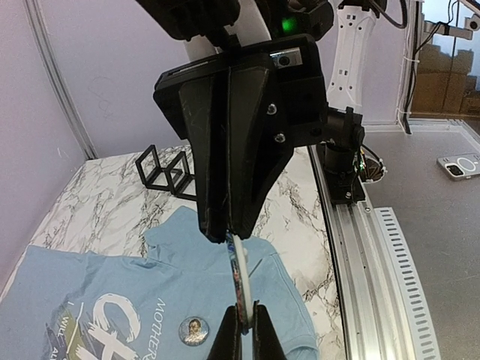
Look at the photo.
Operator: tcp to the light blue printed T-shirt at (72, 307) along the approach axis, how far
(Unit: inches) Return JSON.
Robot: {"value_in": 6.1}
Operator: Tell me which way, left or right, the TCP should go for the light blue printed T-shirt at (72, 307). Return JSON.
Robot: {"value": "left"}
